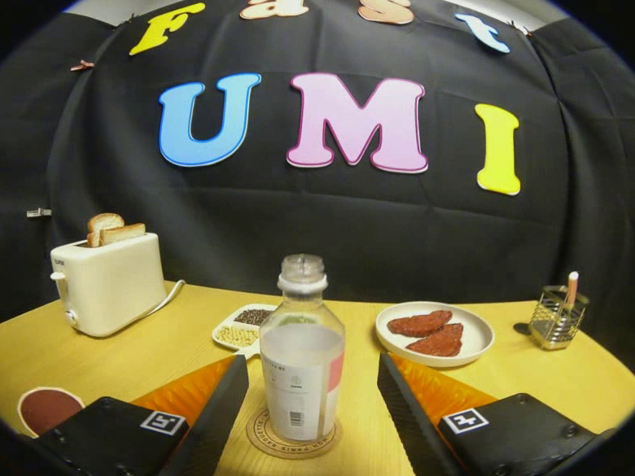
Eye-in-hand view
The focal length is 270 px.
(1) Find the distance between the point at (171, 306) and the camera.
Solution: Approx. 18.3 inches.
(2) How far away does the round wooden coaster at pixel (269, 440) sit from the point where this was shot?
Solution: Approx. 5.9 inches.
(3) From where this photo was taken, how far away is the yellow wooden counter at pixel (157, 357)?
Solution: Approx. 11.4 inches.
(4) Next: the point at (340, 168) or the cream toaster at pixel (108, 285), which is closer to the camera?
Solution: The cream toaster at pixel (108, 285).
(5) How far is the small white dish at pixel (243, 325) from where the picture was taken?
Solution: Approx. 15.1 inches.
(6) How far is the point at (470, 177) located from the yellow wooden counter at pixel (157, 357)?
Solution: Approx. 29.7 inches.
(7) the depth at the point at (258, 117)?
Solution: Approx. 23.0 inches.
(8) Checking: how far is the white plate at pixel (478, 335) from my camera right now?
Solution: Approx. 13.2 inches.
